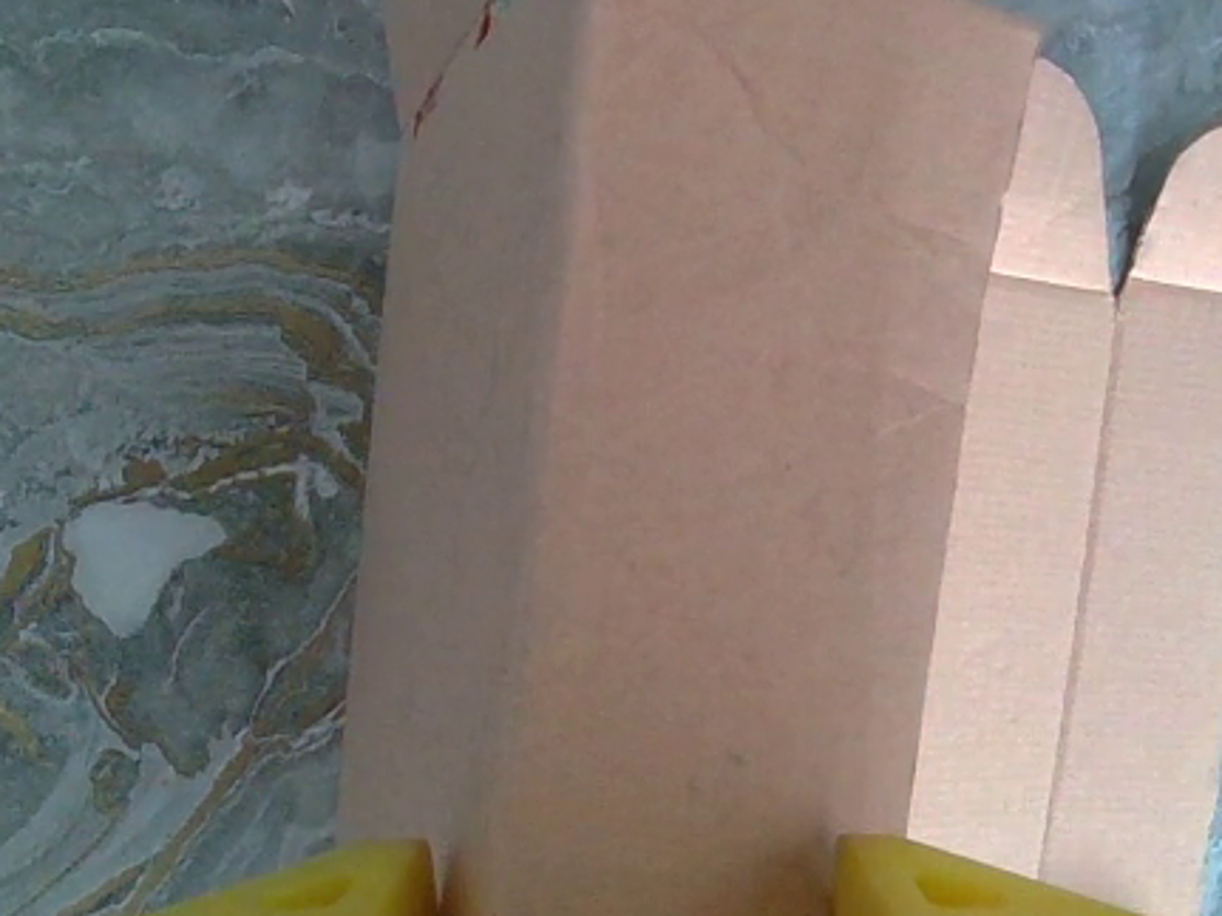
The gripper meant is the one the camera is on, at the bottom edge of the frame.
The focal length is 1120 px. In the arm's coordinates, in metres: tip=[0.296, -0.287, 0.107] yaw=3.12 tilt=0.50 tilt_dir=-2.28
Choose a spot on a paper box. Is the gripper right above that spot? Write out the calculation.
Paper box: pixel (684, 540)
Where the gripper would land: (627, 902)
Gap right in the image: about 0.001 m
Gap up in the image: about 0.032 m
Image right, in the arm's axes = (cos(yaw), sin(yaw)) = (cos(3.12), sin(3.12)) = (-1.000, 0.022)
Image up, in the arm's axes = (-sin(yaw), cos(yaw)) = (-0.022, -1.000)
Move = gap right * image right + gap up * image up = 0.001 * (-1.000, 0.022) + 0.032 * (-0.022, -1.000) = (-0.002, -0.032) m
Goal = tip + move = (0.296, -0.287) + (-0.002, -0.032) = (0.294, -0.319) m
Length of the move = sqrt((-0.002)^2 + (-0.032)^2) = 0.032 m
Lined up (within 0.02 m)? 0.032 >= 0.02, so no
